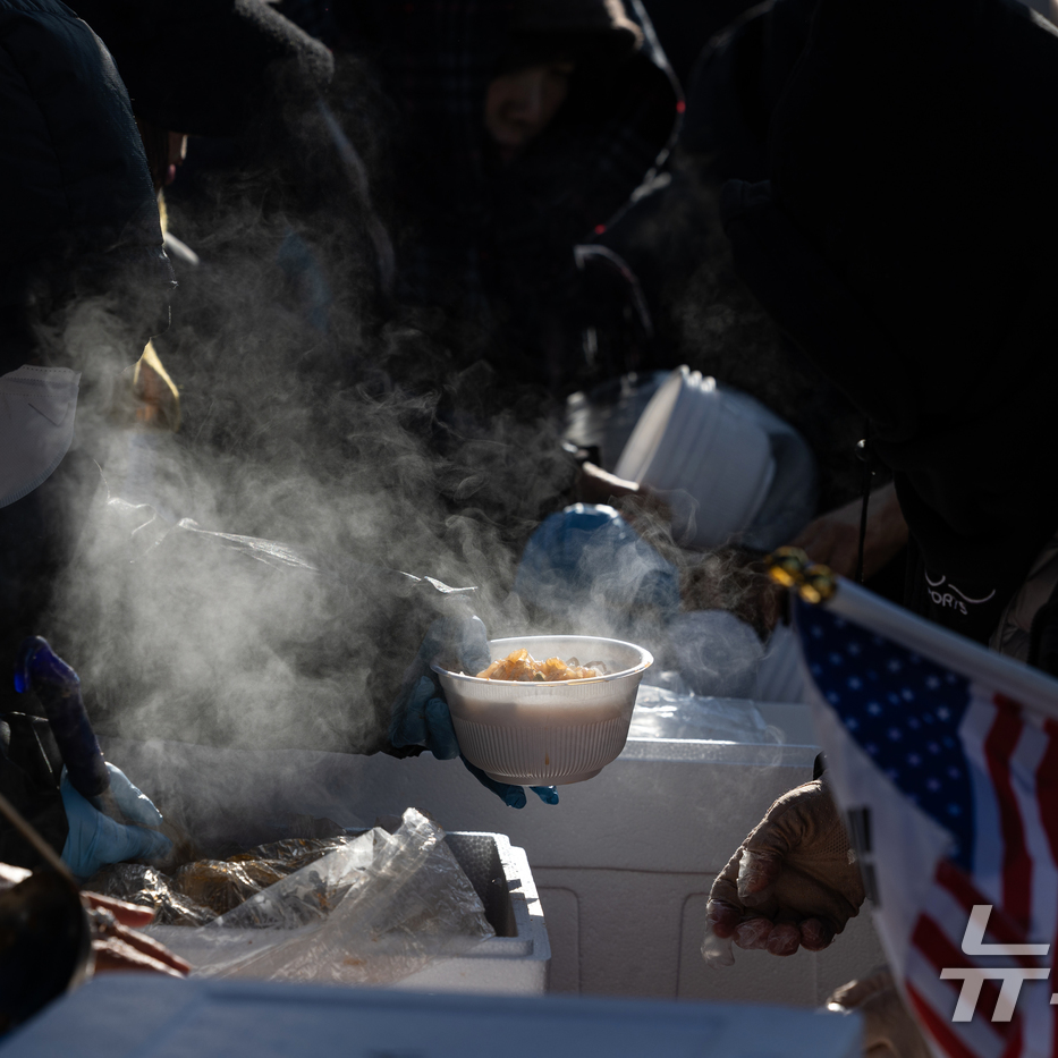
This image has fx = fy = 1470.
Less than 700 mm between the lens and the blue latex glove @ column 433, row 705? no
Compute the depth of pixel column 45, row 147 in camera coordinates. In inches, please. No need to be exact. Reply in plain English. Looking through the camera, pixel column 45, row 147 is about 32 in away.
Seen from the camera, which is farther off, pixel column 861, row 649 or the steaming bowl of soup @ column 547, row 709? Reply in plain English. For pixel column 861, row 649 versus the steaming bowl of soup @ column 547, row 709, the deeper object is the steaming bowl of soup @ column 547, row 709.
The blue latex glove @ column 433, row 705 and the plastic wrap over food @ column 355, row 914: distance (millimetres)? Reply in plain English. Between the blue latex glove @ column 433, row 705 and the plastic wrap over food @ column 355, row 914, the distance is 216 mm.
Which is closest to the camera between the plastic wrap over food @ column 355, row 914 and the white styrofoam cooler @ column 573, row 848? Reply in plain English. Of the plastic wrap over food @ column 355, row 914 and the white styrofoam cooler @ column 573, row 848, the lower depth value goes to the plastic wrap over food.
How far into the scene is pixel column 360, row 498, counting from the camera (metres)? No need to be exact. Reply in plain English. The z-distance from the camera to pixel column 360, row 498 is 1.40 m.
